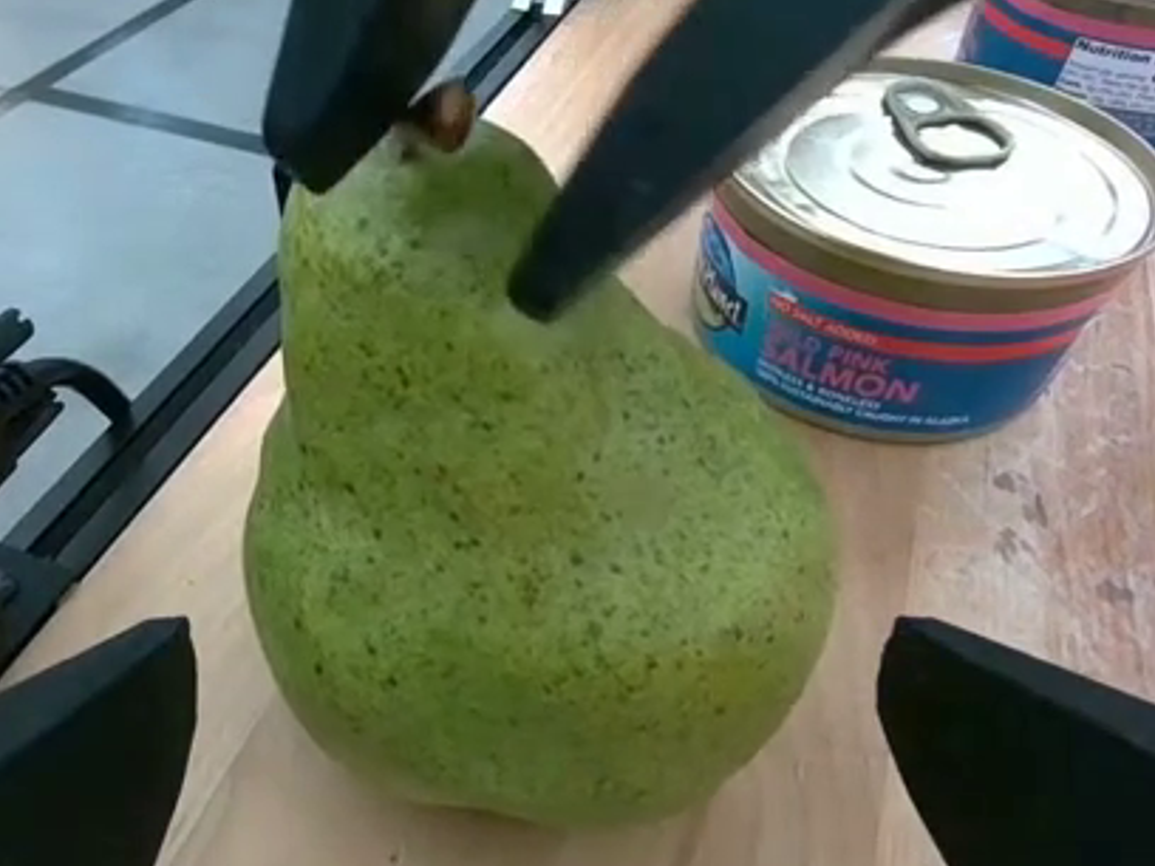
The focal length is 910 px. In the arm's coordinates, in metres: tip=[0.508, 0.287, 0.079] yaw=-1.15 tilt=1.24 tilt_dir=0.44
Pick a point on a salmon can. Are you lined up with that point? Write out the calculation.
Salmon can: at (941, 241)
Where the gripper would land if it went straight down: (534, 646)
Offset right in the picture ≈ 0.079 m
Offset up in the picture ≈ 0.083 m
Picture right, in the arm's axes = (cos(yaw), sin(yaw)) = (cos(-1.15), sin(-1.15)) = (0.408, -0.913)
Picture up, in the arm's axes = (-sin(yaw), cos(yaw)) = (0.913, 0.408)
Move = offset right × picture right + offset up × picture up = 0.079 × (0.408, -0.913) + 0.083 × (0.913, 0.408) = (0.108, -0.038) m
Target = tip + move = (0.508, 0.287) + (0.108, -0.038) = (0.616, 0.249) m
Distance to move = √(0.108² + (-0.038)²) = 0.114 m
Lined up (within 0.02 m)? 0.114 ≥ 0.02, so no
